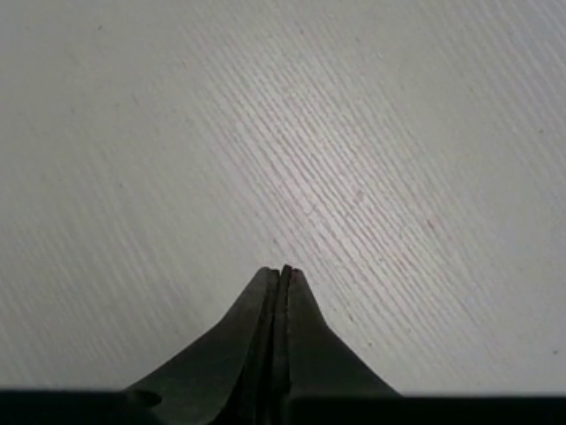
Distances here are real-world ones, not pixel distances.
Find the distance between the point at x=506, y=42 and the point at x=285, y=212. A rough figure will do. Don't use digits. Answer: Thirteen centimetres
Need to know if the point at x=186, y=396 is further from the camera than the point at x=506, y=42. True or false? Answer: False
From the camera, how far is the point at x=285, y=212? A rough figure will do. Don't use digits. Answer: Twenty-seven centimetres
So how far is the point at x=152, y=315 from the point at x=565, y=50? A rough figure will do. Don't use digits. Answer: Twenty-two centimetres
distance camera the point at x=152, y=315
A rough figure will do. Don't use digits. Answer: Twenty-six centimetres
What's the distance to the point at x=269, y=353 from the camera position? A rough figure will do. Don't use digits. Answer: Ten centimetres
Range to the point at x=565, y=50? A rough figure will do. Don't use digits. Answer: Twenty-nine centimetres
